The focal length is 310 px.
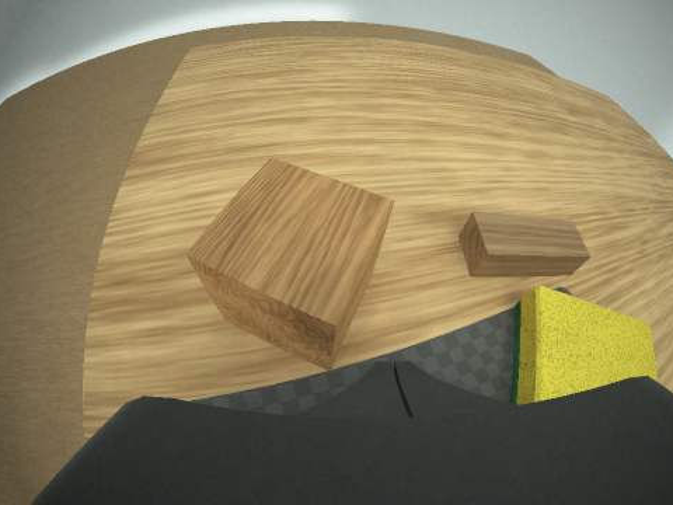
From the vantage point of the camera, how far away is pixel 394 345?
152 mm

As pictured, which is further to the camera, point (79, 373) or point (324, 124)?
point (79, 373)

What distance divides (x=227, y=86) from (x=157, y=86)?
8.117 feet

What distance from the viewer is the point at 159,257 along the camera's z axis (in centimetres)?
17.3

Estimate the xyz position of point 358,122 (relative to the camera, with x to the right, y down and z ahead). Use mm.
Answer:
(18, -121, 271)

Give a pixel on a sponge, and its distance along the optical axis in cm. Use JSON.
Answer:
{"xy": [574, 347], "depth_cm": 12.4}

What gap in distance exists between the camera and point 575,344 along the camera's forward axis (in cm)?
12.5

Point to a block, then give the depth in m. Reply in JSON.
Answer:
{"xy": [293, 258], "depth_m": 0.106}

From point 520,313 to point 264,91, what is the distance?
31.7cm

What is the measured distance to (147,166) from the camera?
22.1cm

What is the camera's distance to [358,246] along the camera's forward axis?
111 mm

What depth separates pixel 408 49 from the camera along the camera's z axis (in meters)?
0.44

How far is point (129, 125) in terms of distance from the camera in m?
1.66

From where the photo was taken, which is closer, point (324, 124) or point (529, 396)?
point (529, 396)

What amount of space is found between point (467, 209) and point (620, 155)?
16.15 inches

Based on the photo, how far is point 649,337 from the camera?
0.410ft

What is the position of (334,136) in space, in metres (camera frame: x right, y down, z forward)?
(-0.003, -0.099, 0.254)

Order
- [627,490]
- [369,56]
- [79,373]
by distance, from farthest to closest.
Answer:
1. [79,373]
2. [369,56]
3. [627,490]

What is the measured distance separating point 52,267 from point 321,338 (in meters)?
1.62
